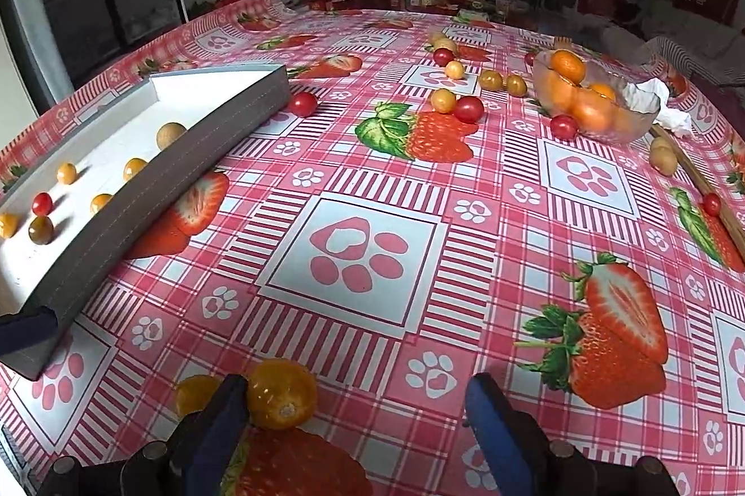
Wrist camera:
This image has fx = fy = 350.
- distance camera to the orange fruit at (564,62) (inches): 8.7
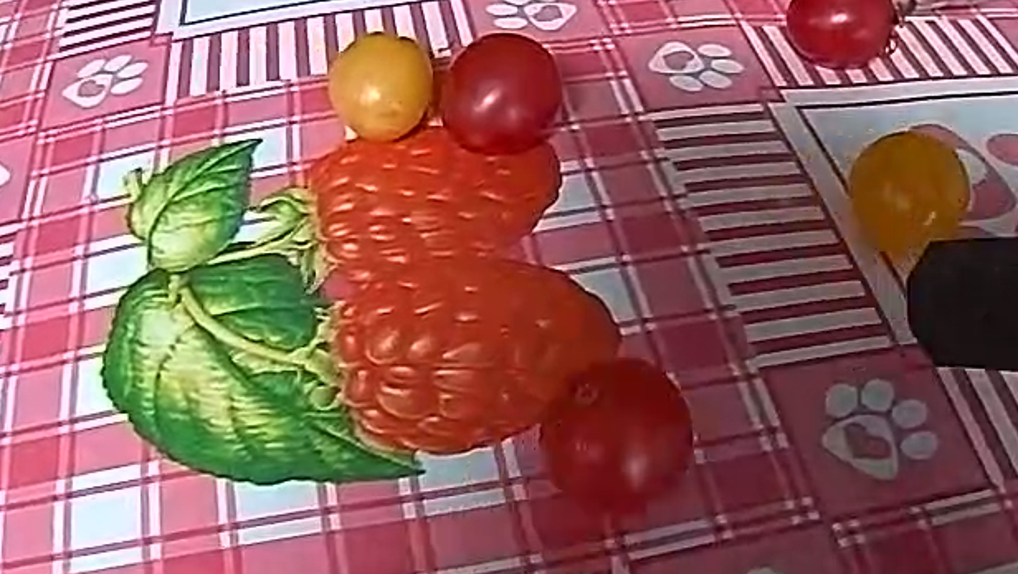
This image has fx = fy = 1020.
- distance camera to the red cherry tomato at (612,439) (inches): 5.4
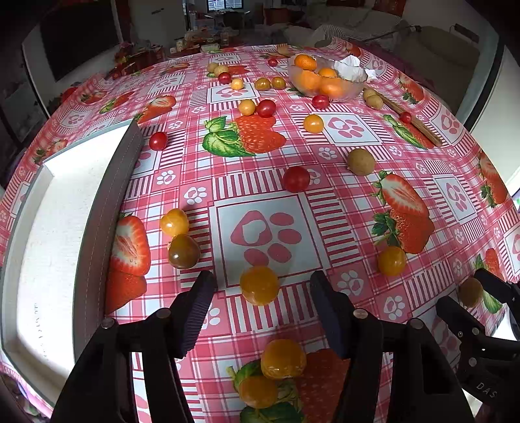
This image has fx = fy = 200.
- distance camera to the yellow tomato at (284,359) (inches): 3.3
